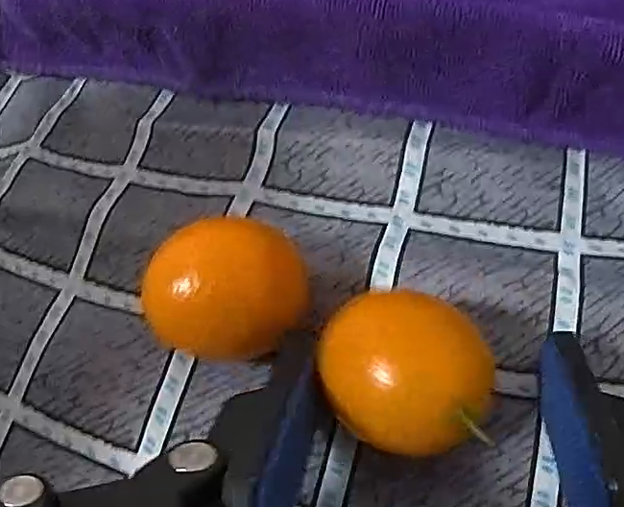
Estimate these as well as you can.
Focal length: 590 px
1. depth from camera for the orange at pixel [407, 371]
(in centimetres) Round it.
Roughly 10 cm.
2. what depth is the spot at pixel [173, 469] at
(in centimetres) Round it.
Roughly 8 cm.
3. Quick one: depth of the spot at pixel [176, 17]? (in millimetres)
Roughly 159 mm.
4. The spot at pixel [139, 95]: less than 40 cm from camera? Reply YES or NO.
YES.
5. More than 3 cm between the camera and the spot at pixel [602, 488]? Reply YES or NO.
YES.
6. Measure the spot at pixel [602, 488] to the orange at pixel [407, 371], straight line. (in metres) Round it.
Roughly 0.04 m.
